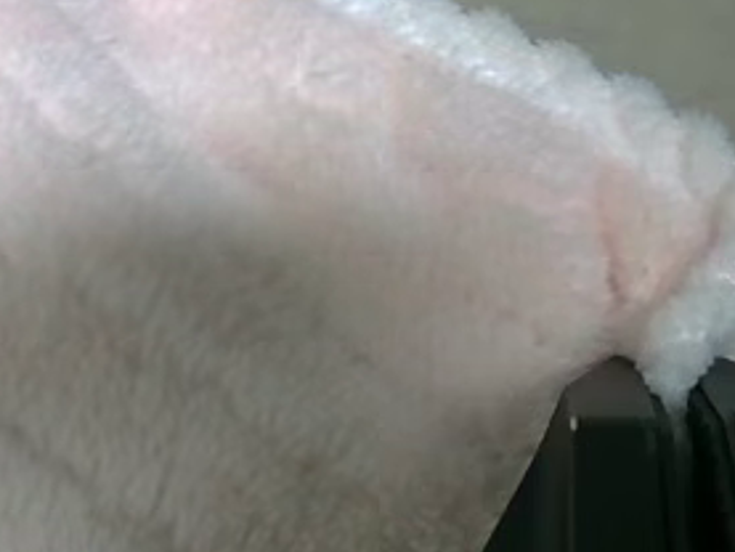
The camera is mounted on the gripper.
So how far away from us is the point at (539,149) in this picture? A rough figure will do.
around 10 cm
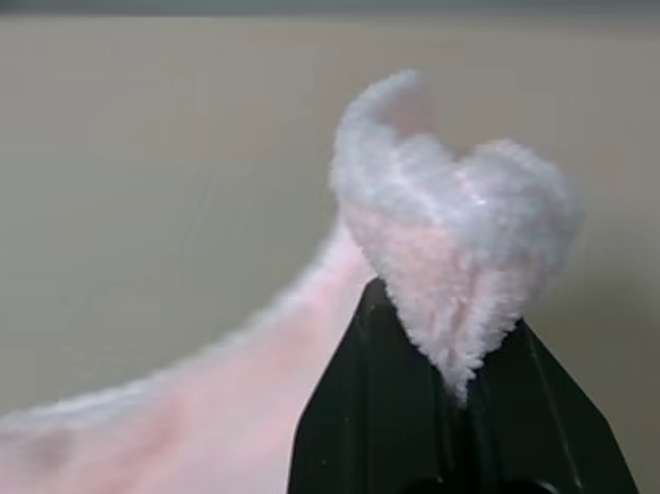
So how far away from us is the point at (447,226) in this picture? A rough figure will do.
around 7 cm
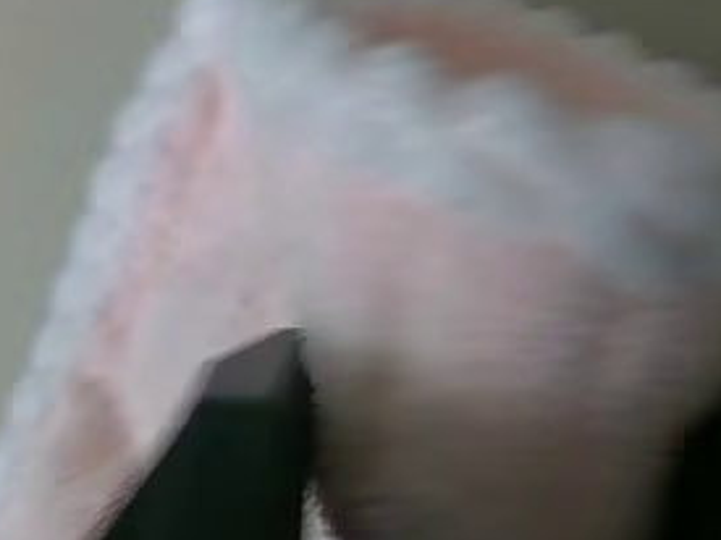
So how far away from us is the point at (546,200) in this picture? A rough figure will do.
around 7 cm
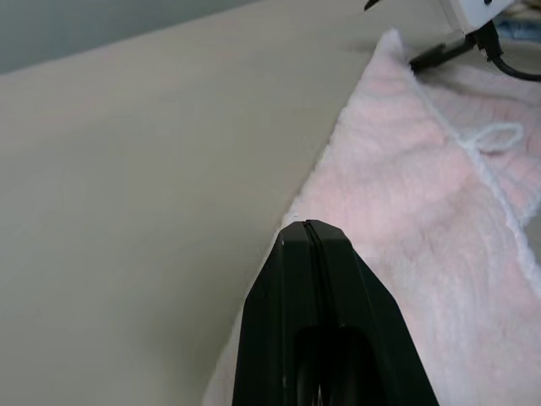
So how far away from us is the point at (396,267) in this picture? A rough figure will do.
around 15 cm
